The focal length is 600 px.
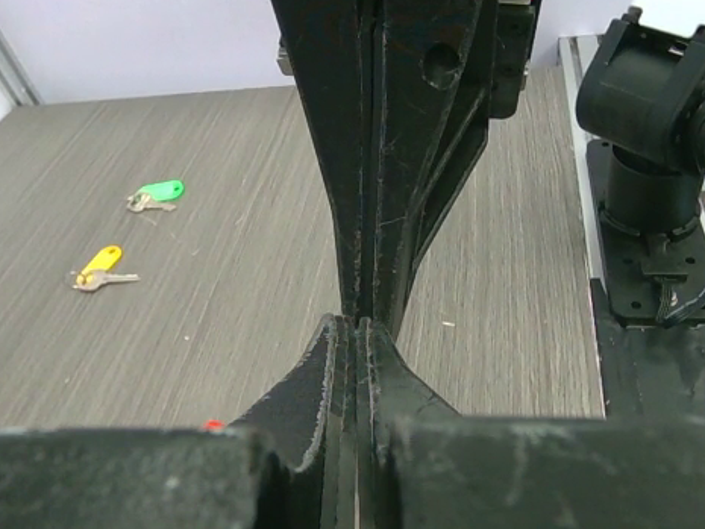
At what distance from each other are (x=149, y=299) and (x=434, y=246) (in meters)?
0.232

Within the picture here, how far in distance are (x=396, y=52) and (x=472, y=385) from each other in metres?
0.288

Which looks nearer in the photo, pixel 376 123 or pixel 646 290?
pixel 376 123

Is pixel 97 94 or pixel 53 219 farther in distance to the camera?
pixel 97 94

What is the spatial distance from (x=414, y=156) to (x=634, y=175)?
1.008 feet

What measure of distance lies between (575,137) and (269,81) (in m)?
0.387

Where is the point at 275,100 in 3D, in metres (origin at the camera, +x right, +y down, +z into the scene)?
(-0.088, -0.186, 0.679)

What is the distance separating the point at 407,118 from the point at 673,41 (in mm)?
277

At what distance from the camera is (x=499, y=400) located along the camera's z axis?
1.180 feet

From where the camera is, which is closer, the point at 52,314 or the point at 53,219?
the point at 52,314

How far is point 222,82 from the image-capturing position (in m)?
0.755

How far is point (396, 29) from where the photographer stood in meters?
0.114

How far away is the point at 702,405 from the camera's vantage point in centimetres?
33.2

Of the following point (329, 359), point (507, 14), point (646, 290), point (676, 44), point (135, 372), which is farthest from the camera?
point (135, 372)

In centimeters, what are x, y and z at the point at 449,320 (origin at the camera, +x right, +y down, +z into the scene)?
(6.7, 3.9, 41.0)

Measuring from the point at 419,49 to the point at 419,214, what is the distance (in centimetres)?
4.3

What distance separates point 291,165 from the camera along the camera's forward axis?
0.578m

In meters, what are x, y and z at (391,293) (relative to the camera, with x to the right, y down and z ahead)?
(0.010, 0.007, 0.153)

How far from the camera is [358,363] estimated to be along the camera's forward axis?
0.367 ft

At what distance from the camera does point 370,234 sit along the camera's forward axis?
14.5 centimetres

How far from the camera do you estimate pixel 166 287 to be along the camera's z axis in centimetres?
48.9

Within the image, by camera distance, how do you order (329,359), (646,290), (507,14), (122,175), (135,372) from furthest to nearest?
1. (122,175)
2. (135,372)
3. (646,290)
4. (507,14)
5. (329,359)

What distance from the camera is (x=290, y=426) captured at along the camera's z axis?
81 mm
